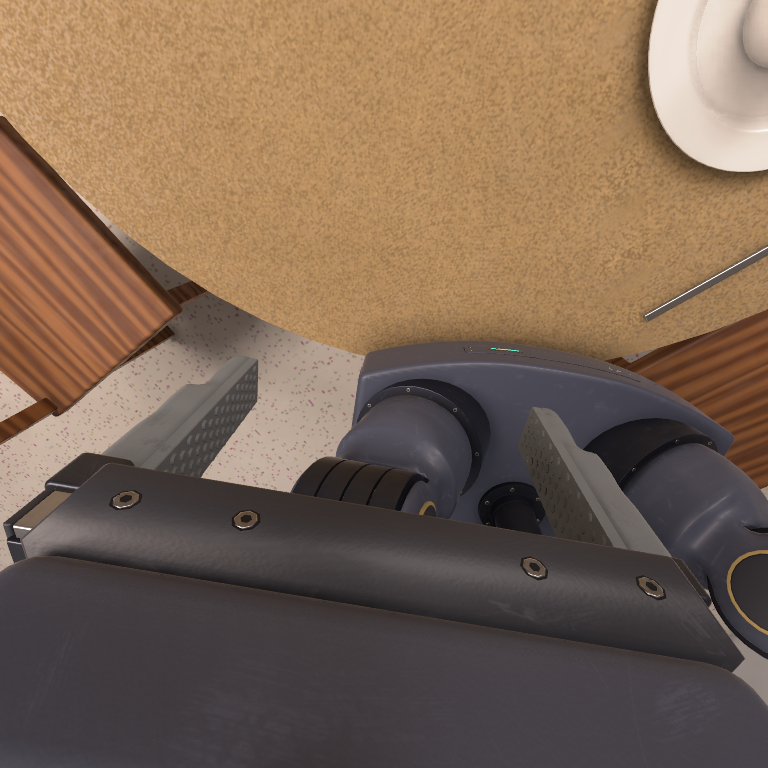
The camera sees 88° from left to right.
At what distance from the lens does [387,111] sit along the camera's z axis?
438mm

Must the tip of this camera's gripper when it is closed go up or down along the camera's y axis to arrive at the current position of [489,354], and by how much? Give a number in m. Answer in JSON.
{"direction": "up", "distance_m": 0.043}

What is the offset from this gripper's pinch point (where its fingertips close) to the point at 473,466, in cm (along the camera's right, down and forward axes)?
(9.9, 8.6, 28.7)

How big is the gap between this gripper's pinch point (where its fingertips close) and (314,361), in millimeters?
1244

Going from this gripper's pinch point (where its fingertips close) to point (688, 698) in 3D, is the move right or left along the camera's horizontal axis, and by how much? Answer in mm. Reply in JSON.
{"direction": "right", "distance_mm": 37}

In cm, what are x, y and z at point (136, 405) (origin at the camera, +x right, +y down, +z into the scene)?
(-93.9, 8.2, 150.3)

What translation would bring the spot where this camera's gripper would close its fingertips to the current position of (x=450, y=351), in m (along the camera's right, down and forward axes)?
(0.079, -0.048, 0.324)

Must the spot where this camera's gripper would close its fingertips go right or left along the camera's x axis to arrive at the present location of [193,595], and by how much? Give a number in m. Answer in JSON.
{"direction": "left", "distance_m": 0.029}

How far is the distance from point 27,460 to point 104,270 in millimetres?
1387

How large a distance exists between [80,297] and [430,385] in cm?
78.5

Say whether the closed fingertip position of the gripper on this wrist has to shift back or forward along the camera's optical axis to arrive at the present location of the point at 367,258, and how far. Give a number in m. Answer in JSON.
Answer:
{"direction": "forward", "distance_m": 0.343}

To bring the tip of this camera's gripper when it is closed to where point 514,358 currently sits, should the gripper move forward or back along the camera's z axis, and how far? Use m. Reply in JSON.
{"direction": "forward", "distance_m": 0.303}

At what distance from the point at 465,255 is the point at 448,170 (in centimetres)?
9.8

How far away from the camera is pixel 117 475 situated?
0.072 m

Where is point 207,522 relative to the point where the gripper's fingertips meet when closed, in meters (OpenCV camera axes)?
(-0.033, 0.015, -0.097)

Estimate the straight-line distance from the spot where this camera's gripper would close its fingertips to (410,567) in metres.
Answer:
0.101

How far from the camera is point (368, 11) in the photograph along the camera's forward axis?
40.3cm

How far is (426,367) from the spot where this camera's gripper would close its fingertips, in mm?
302

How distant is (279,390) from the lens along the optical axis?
4.717ft

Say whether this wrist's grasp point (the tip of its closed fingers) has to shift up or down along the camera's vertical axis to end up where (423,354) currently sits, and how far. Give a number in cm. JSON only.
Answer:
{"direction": "up", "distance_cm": 4.4}
